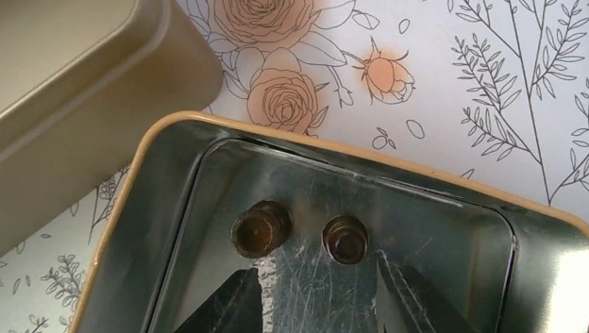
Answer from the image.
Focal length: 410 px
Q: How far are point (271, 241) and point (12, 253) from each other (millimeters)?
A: 104 millimeters.
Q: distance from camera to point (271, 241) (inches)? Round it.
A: 5 inches.
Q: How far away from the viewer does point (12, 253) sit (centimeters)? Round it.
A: 15 centimeters.
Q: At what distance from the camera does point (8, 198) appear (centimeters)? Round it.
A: 12 centimeters.
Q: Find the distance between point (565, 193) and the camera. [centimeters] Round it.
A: 14 centimeters.
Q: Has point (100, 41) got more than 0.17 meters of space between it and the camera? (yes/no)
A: No.
